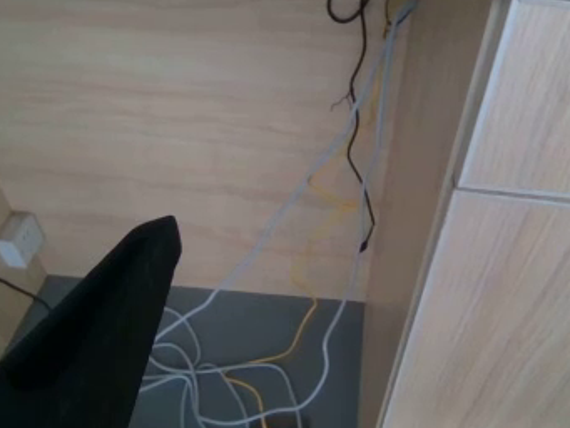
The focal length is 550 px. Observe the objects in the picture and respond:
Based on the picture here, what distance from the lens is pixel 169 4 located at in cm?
81.2

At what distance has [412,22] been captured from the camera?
29.17 inches

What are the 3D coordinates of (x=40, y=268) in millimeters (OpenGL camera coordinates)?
(-521, -122, -1265)

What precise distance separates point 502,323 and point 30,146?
881 mm

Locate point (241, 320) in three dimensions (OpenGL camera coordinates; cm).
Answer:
(-9.1, -23.5, -121.6)

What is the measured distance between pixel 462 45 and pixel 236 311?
948 millimetres

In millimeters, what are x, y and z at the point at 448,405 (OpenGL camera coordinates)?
(175, -206, -562)

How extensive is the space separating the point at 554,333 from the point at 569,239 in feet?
0.39

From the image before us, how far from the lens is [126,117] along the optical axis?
0.96m

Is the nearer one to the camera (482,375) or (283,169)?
(482,375)

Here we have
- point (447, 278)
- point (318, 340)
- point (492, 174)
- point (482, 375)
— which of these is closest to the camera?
point (492, 174)

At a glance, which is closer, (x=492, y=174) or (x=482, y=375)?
(x=492, y=174)

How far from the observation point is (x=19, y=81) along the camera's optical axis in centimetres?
93.8

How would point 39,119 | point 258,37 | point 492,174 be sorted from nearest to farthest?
point 492,174, point 258,37, point 39,119

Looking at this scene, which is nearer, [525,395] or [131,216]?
[525,395]

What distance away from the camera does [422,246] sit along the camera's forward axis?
0.45 meters

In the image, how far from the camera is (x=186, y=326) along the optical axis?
121.5 cm

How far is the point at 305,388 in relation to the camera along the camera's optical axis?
110.5 centimetres

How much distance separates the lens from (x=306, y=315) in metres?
1.22

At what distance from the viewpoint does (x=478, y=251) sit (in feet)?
1.26

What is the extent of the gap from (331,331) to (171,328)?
0.35 meters

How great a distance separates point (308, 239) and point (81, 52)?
50.8cm

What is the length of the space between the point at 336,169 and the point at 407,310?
20.14 inches
